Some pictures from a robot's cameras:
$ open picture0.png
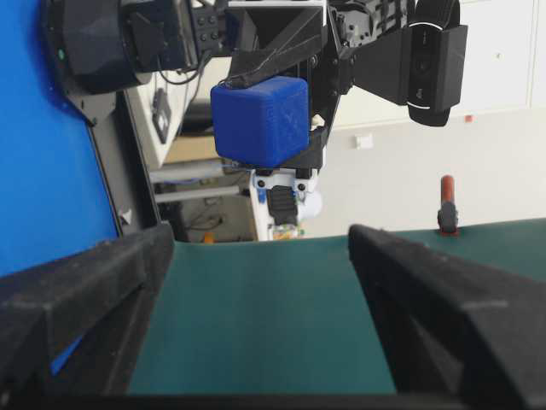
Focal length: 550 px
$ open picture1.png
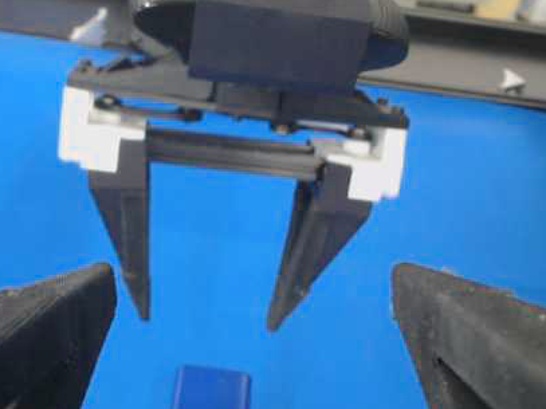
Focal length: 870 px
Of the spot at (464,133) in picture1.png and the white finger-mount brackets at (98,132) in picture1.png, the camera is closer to the white finger-mount brackets at (98,132) in picture1.png.
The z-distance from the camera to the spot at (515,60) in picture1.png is 3 feet.
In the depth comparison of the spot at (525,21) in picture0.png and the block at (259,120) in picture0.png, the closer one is the block at (259,120) in picture0.png.
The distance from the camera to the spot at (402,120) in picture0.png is 10 feet.
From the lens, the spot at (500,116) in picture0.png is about 10 feet away.
